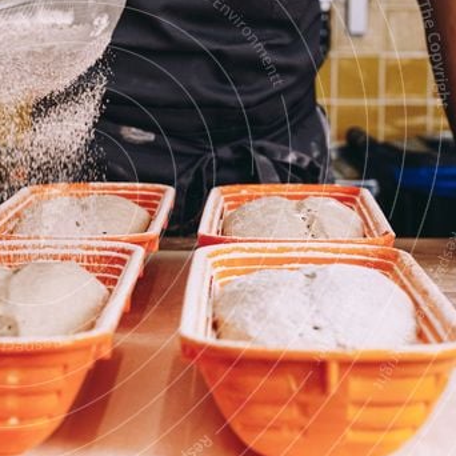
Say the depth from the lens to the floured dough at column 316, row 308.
That's 85.5 cm.
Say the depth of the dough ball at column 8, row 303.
That's 90.7 cm.
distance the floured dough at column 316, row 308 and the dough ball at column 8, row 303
About 17.2 cm apart.
